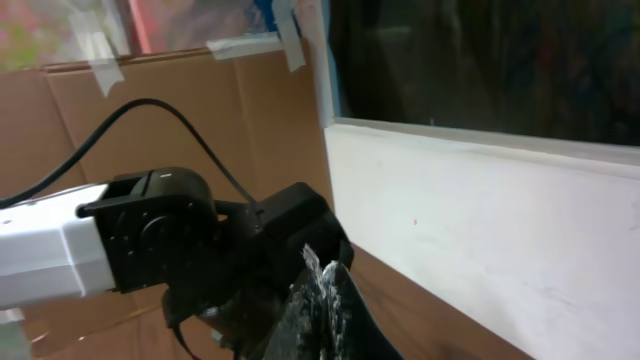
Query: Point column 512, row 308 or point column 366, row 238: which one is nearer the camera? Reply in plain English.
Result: Depth-wise, of point column 512, row 308 and point column 366, row 238, the nearer is point column 512, row 308.
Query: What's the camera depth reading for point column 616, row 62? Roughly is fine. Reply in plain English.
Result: The scene depth at point column 616, row 62 is 41 cm.
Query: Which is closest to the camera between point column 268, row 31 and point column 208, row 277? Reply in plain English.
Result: Of the two, point column 268, row 31 and point column 208, row 277, the one nearest the camera is point column 208, row 277.
